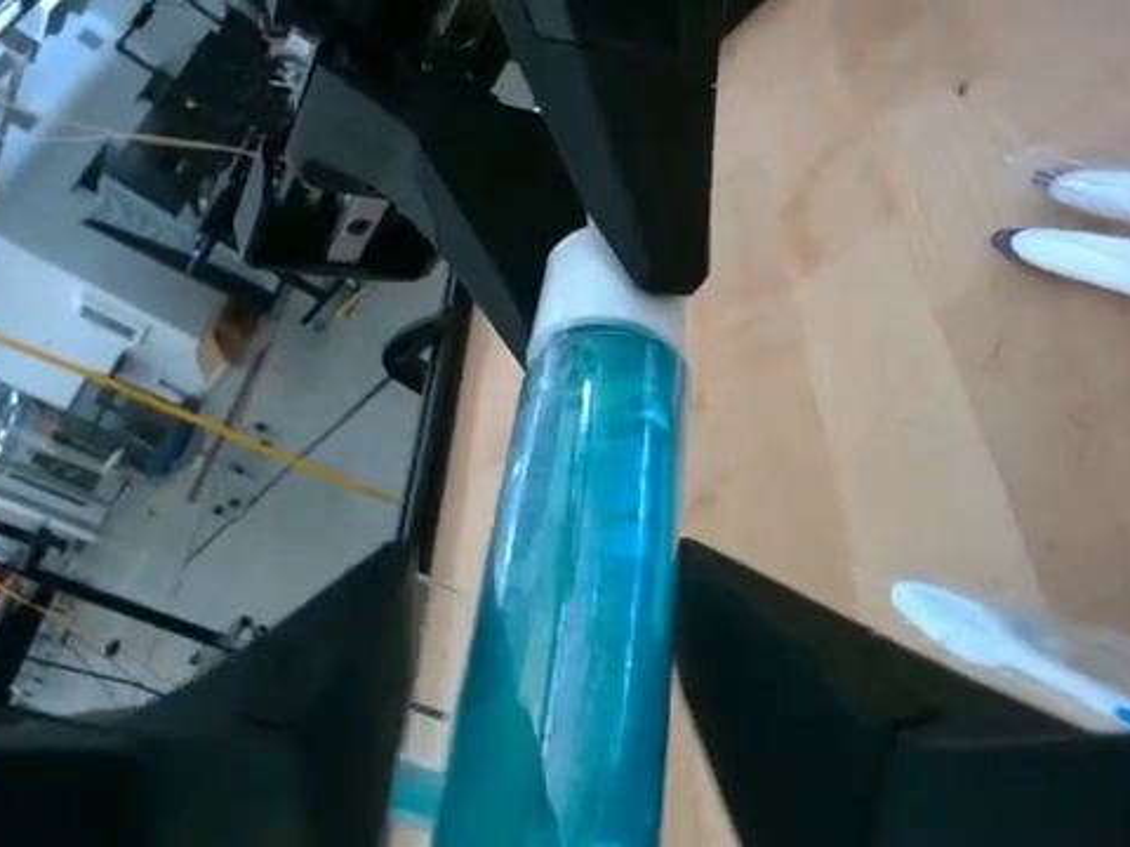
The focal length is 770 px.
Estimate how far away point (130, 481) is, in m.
4.767
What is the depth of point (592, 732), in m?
0.069
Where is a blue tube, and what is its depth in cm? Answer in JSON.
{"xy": [559, 742], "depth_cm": 6.8}
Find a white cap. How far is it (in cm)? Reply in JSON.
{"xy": [589, 295], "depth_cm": 10.4}
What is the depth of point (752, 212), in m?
0.356
